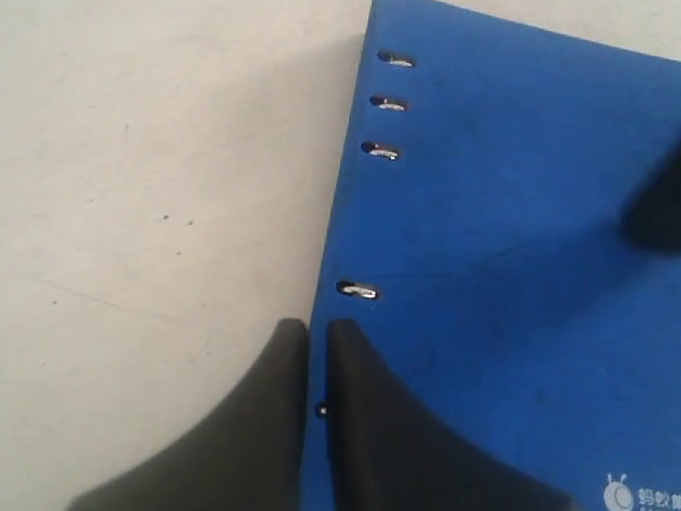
(1) Which one is closer up, the point at (229, 262) or the point at (495, 377)?
Solution: the point at (495, 377)
(2) Along the viewing direction, how far away is the point at (137, 201) (cm)? No need to be exact.
Solution: 21 cm
(3) What's the distance between the binder seen at (519, 216) and the point at (229, 262) (cm)? No need to be exact.
Solution: 10 cm
(4) Which one is closer up, the point at (11, 103) or the binder seen at (519, 216)?
Solution: the binder seen at (519, 216)
(5) Give me the range from the camera to the point at (610, 262). [cm] No need to be exact.
Solution: 18 cm
